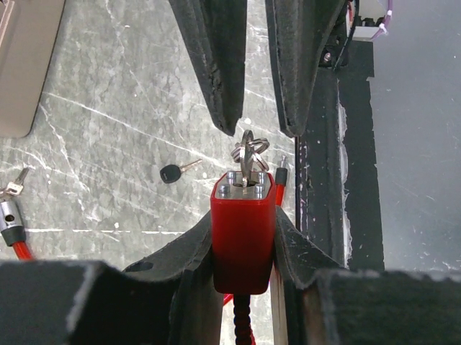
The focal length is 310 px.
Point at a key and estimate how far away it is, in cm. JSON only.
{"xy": [171, 172], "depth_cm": 45.6}
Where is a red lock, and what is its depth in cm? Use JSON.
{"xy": [242, 204], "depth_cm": 8.5}
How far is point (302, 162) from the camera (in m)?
0.467
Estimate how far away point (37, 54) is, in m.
0.457
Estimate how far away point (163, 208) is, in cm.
44.8
